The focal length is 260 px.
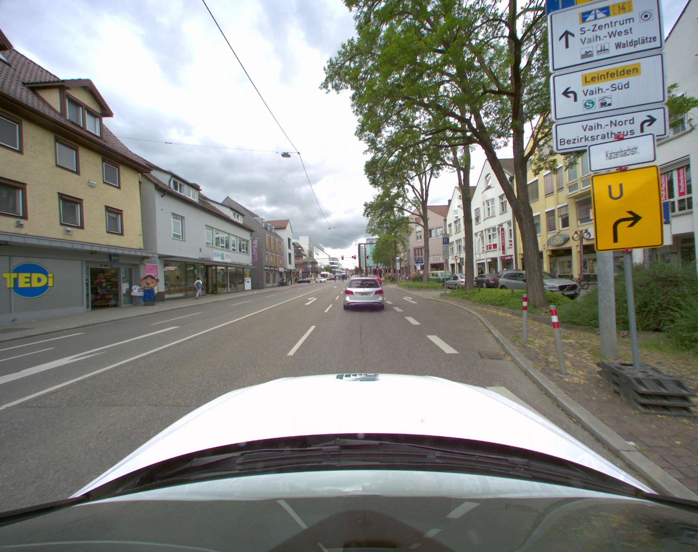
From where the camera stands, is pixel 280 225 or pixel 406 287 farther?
pixel 280 225

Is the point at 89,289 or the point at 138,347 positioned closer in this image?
the point at 138,347

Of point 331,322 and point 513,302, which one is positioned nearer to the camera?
point 331,322

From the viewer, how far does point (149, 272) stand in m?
17.4

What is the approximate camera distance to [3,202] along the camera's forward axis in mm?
10444

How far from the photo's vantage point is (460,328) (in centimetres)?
721

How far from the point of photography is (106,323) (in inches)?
423

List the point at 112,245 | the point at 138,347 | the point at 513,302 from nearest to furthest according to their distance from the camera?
the point at 138,347
the point at 513,302
the point at 112,245

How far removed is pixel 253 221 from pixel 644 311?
40556 mm

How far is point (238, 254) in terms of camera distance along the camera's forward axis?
31.0 metres

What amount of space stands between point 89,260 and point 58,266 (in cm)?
144

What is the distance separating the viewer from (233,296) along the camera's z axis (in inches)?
921

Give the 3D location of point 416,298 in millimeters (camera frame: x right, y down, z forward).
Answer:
(4145, 1565, 17400)

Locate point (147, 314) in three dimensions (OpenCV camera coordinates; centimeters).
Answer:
(-1020, 194, 1294)

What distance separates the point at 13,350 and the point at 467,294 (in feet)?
55.1

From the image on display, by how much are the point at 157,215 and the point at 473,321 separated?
21047 mm

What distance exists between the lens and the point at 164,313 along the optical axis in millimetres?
13673

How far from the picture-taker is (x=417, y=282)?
27.3 metres

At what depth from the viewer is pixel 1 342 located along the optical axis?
7.52m

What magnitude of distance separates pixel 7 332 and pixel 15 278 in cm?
300

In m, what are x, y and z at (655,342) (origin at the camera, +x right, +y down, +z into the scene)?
(5.41, 1.21, 4.69)

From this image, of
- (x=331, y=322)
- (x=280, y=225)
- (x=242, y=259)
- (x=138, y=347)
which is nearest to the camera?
(x=138, y=347)

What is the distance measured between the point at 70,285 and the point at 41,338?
6.05 m
